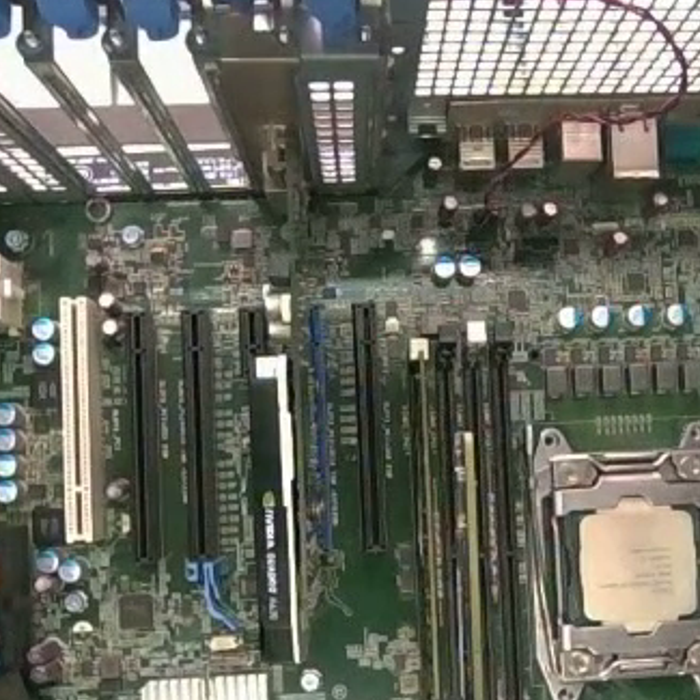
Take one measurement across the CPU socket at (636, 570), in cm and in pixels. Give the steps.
Real span ≈ 8.2 cm
Opposite edges: (633, 453), (639, 676)
Span in the image = √((639 − 633)² + (676 − 453)²) = 223 px
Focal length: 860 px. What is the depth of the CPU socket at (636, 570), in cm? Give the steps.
Distance = focal length × real span / span in the image = 860 × 8.2 / 223 = 31.6 cm
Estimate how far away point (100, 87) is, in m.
0.225
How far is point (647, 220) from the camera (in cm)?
32.6
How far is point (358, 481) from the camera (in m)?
0.309
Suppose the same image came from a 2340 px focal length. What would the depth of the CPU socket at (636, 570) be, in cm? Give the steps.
Distance = focal length × real span / span in the image = 2340 × 8.2 / 223 = 86.0 cm
